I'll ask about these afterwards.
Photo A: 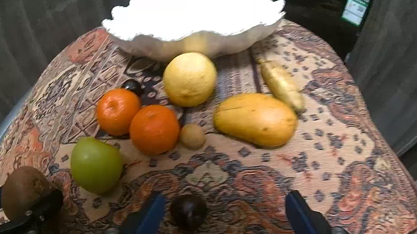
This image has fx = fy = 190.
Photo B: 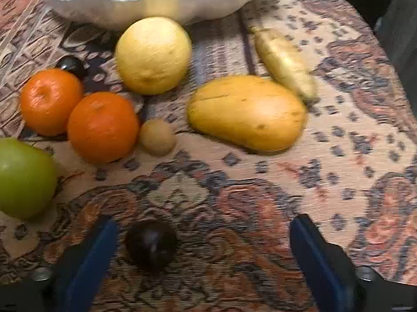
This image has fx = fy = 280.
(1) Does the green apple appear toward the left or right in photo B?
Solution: left
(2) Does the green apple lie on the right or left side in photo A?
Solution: left
